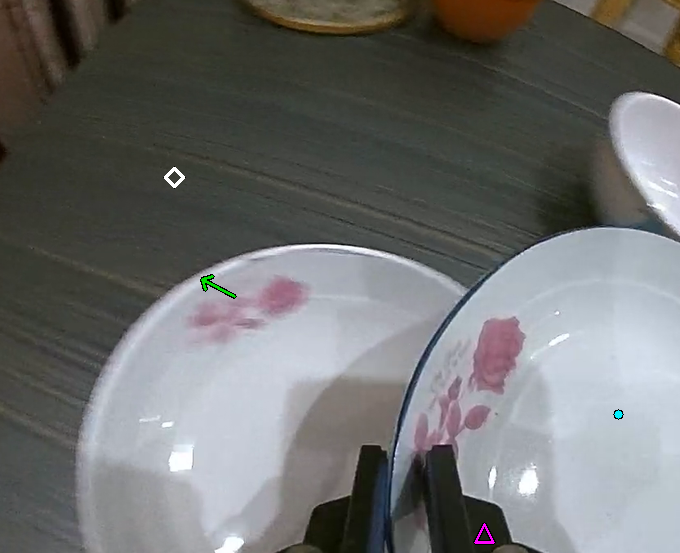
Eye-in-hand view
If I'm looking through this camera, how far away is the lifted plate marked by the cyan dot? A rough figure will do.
15 cm
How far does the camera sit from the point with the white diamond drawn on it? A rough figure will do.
24 cm
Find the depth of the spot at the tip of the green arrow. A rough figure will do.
18 cm
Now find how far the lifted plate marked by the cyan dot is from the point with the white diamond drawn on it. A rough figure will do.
23 cm
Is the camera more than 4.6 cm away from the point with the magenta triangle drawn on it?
Yes
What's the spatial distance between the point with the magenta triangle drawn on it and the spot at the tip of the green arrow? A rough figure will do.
13 cm
